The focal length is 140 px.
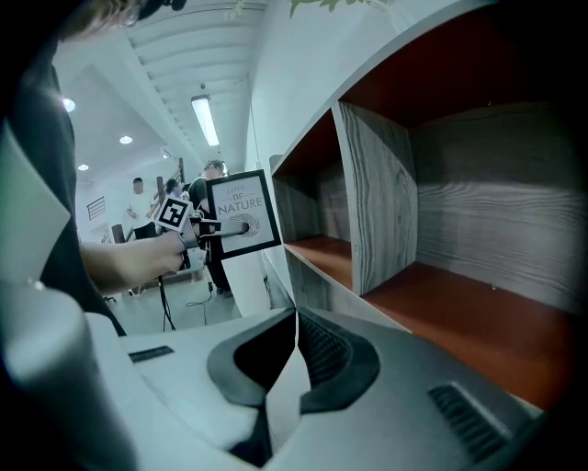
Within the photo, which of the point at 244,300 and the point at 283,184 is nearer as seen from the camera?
the point at 283,184

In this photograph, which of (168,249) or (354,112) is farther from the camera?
(168,249)

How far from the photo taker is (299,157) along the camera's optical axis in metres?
0.257

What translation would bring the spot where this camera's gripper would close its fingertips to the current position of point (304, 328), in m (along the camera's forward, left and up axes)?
(-0.015, -0.014, -0.015)

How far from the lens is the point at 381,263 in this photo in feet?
0.477

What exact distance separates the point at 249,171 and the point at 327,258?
0.290 metres

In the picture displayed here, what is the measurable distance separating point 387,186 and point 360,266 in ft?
0.301

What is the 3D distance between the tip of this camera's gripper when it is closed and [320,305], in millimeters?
485

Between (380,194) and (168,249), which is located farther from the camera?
(168,249)

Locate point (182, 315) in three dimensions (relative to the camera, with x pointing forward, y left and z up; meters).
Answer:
(1.202, 1.300, -0.915)

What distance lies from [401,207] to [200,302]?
6.695 ft

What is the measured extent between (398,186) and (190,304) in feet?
6.937

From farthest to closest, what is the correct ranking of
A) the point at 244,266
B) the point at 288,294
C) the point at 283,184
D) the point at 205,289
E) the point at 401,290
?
the point at 205,289, the point at 288,294, the point at 244,266, the point at 283,184, the point at 401,290

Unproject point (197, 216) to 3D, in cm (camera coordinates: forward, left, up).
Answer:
(25.3, 20.3, 4.1)

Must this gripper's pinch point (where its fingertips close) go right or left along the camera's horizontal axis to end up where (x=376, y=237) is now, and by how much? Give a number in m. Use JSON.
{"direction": "right", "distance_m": 0.092}

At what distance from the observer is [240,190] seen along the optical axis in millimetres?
327

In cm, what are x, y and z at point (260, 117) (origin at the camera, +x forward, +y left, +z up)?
(92.2, 29.0, 98.3)

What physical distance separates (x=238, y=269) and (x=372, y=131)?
115.2cm

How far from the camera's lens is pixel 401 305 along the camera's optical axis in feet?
0.369

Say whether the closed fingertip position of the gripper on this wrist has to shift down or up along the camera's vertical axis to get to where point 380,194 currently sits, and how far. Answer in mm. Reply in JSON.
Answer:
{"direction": "up", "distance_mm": 97}

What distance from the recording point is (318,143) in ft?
0.640

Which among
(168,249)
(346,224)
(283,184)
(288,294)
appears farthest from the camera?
(288,294)

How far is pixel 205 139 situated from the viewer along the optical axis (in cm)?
222.0

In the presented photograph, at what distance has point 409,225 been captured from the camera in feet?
0.519

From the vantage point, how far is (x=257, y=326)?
7.5 cm

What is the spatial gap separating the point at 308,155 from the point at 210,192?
0.816ft

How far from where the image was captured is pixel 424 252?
166 mm
